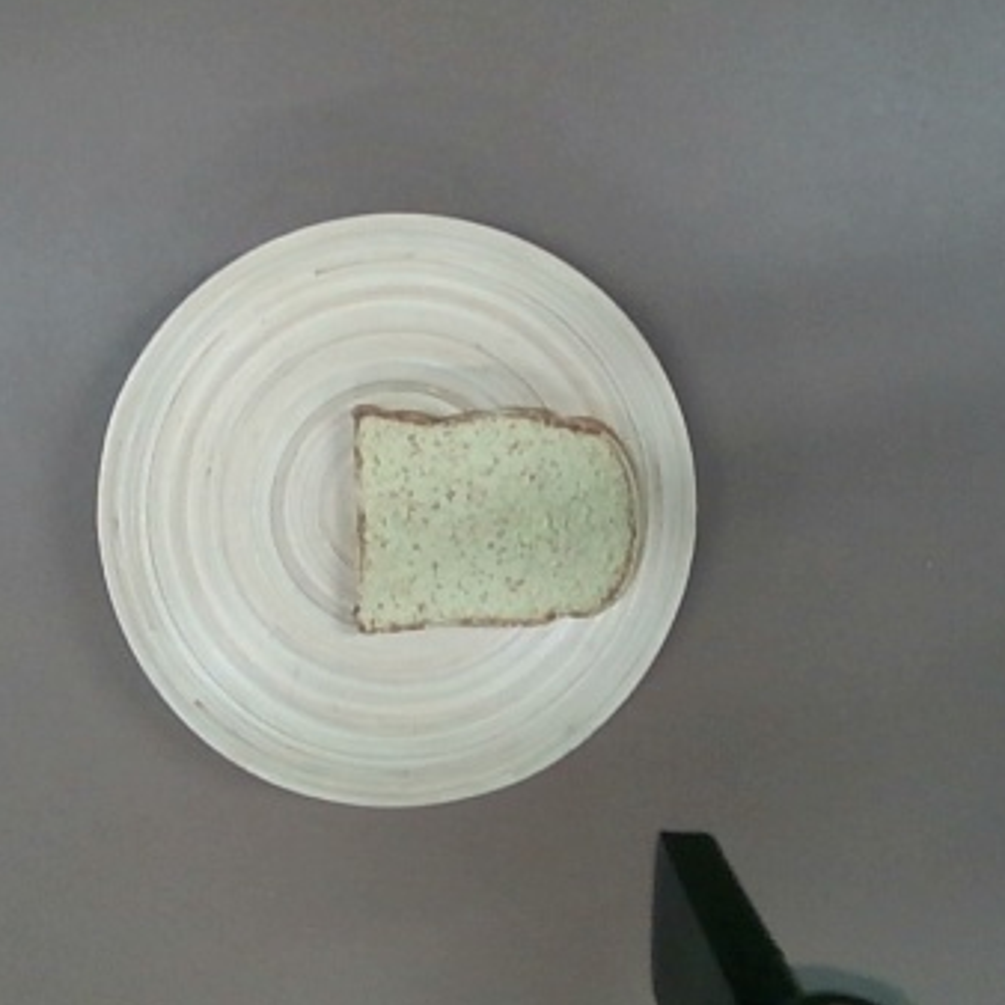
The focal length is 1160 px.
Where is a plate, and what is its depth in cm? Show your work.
Pixel: (393, 310)
Endpoints: (99, 509), (694, 509)
Span in pixels = 694 − 99 = 595 px
Physical span ≈ 29.6 cm
Distance = focal length × physical span ÷ span in pixels = 1160 × 29.6 ÷ 595 = 57.7 cm
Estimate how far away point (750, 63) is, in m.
0.59
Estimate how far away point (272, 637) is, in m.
0.60
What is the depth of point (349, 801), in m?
0.60
